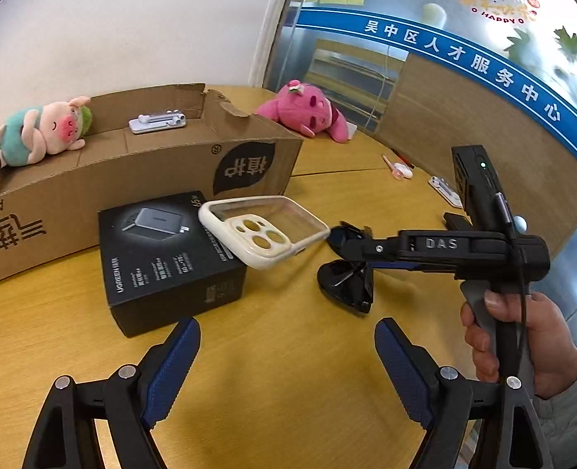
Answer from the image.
Question: Is the camera more than 80 cm away from the point at 261,86?
Answer: Yes.

Question: Distance of the sunglasses at 348,274 from the lens? Tell me briefly.
Answer: I'd say 21.8 cm.

Question: What's nearer the camera in this picture, the point at 217,174 or the point at 214,265? Tell me briefly.
Answer: The point at 214,265 is nearer the lens.

Question: what is distance of the point at 378,86 to the camera
Tell me briefly.
Answer: That's 70.9 cm.

Question: What distance is the point at 129,351 from the camera at? Tell me briefly.
Answer: 13.9 cm, roughly.

Question: Depth reading at the point at 222,113? Tell me briefly.
Answer: The point at 222,113 sits about 40.6 cm away.

Question: How long would a straight line from the sunglasses at 348,274 to the point at 261,86 be? Tell me briefly.
Answer: Around 112.3 cm, point to point.

Question: Estimate the distance between the camera and the point at 303,272. Tell me briefly.
Answer: It's about 24.1 cm away.

